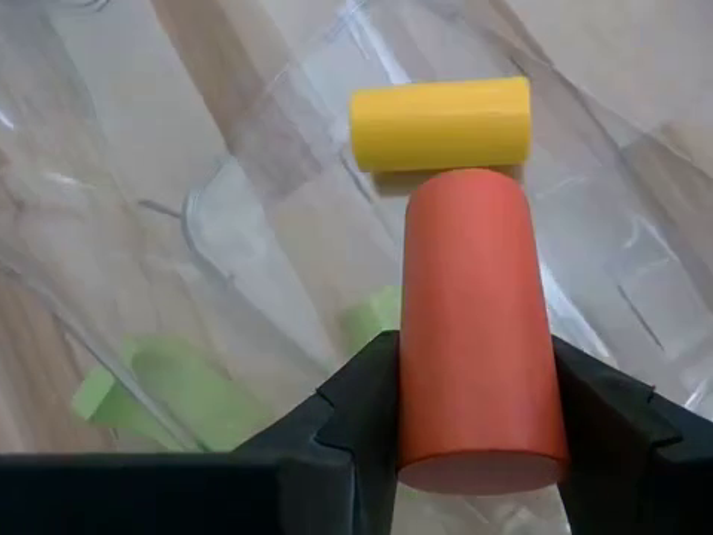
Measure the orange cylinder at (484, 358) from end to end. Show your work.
Actual size ≈ 6.5 cm
Opposite edges: (484, 170), (484, 494)
Apparent size = 494 − 170 = 324 px
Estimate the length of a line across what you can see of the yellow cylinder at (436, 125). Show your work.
Actual size ≈ 6.0 cm
Opposite edges: (350, 131), (528, 120)
Apparent size = √((528 − 350)² + (131 − 120)²) = 178 px
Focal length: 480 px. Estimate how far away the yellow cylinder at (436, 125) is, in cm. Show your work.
Depth = focal length × actual size / apparent size = 480 × 6.0 / 178 = 16.2 cm
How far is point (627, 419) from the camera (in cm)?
6.6
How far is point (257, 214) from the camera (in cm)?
19.8
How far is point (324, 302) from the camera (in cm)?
18.8
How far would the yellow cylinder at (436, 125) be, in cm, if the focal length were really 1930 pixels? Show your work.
Depth = focal length × actual size / apparent size = 1930 × 6.0 / 178 = 65.1 cm
